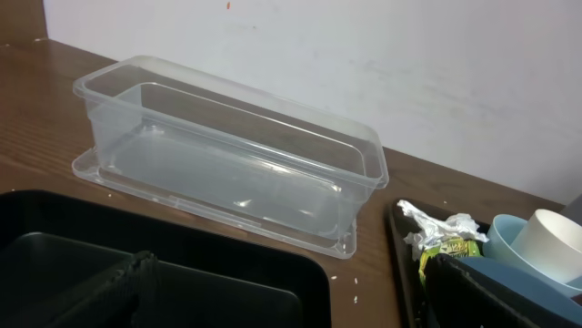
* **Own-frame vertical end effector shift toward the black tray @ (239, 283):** Down.
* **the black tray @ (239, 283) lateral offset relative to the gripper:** Left: 4.8 centimetres.
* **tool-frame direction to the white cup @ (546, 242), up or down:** Down.
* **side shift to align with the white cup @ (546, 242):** Right: 29.0 centimetres.
